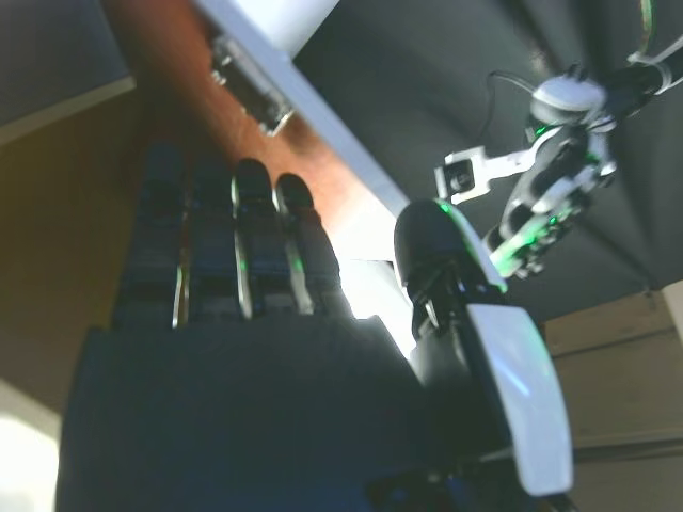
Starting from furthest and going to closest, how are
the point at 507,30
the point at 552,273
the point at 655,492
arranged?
the point at 655,492, the point at 552,273, the point at 507,30

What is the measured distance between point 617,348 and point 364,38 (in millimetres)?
1965

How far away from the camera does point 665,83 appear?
1.164 ft

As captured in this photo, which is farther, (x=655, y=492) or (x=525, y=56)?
(x=655, y=492)

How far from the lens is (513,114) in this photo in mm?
707

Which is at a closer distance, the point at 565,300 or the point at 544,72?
the point at 544,72

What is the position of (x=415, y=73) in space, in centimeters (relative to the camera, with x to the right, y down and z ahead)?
(15.7, -43.8, 72.4)

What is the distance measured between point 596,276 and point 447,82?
60.6 centimetres

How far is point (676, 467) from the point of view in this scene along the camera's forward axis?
1.307 m

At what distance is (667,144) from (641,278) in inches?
12.83

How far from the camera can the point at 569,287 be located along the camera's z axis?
87.9 centimetres

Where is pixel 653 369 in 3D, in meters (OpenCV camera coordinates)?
(1.506, 0.459, 1.565)

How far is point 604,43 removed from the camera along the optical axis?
602 millimetres

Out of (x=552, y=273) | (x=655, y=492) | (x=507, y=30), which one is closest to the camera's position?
(x=507, y=30)

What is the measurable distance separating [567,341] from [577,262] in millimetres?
1418

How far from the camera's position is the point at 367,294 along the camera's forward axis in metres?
0.738

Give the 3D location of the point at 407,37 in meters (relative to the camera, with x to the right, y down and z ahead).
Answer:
(0.134, -0.498, 0.695)

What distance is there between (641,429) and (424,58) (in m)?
1.842

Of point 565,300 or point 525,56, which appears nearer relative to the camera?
point 525,56

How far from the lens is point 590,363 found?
1809 millimetres

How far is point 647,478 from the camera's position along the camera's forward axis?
1.360 m

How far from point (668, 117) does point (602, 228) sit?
25.4 centimetres

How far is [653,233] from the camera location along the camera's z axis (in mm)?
750
